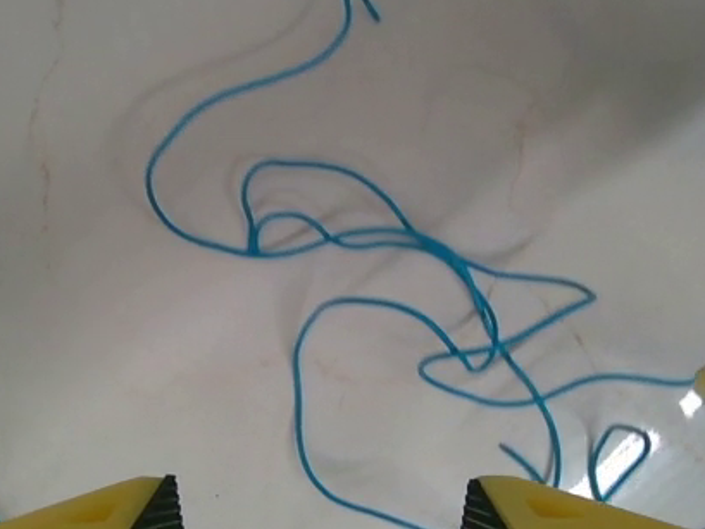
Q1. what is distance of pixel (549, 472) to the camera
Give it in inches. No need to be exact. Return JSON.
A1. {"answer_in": 9}

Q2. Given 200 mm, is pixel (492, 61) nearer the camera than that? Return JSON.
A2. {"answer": false}

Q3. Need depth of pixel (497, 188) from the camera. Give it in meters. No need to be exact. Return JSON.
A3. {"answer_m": 0.24}

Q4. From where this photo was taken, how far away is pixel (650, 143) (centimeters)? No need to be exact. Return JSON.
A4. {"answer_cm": 24}

